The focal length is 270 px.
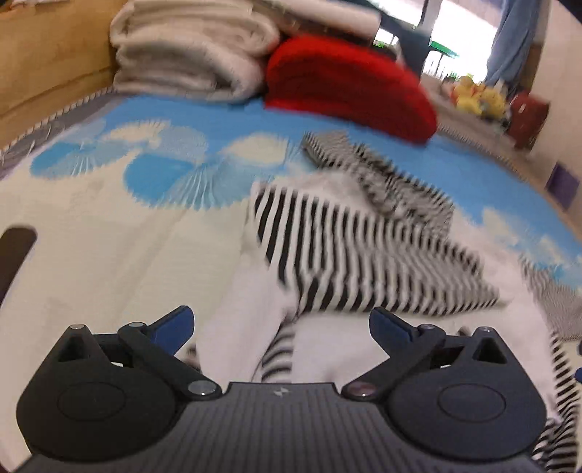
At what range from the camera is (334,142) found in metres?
0.55

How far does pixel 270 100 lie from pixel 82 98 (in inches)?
26.49

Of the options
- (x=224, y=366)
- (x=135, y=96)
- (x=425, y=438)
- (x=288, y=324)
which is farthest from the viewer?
(x=135, y=96)

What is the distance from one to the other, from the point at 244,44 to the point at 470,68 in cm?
194.2

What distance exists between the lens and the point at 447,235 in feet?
1.36

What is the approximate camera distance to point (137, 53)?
0.63 m

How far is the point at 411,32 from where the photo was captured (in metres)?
0.67

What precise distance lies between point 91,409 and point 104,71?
111.0cm

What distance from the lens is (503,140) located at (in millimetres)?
1070

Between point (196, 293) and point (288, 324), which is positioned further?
point (196, 293)

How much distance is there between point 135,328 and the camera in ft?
0.29

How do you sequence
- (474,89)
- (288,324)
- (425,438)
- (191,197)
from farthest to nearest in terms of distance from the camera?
1. (474,89)
2. (191,197)
3. (288,324)
4. (425,438)

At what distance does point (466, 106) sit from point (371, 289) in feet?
4.57

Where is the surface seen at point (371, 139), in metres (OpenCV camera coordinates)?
(0.254, -0.305, 0.718)

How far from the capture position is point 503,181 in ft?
2.61

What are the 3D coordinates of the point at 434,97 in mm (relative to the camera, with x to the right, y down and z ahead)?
(767, -748, 1076)

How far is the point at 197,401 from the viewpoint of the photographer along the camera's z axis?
0.174ft

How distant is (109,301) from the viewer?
23.1 cm

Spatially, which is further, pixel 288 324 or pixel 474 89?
pixel 474 89

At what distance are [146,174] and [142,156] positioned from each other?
71 mm

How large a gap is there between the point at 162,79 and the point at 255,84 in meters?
0.31

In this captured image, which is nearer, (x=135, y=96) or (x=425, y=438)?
(x=425, y=438)

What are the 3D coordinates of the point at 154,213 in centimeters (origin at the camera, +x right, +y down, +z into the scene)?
(-17.7, -4.2, 33.6)
